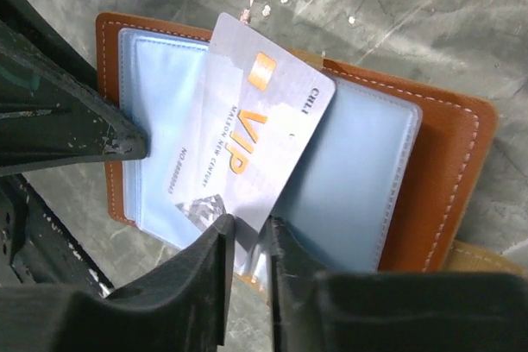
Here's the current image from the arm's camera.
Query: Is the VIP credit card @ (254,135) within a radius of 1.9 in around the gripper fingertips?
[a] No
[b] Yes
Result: [b]
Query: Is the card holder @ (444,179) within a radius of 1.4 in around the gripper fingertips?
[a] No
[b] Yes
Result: [a]
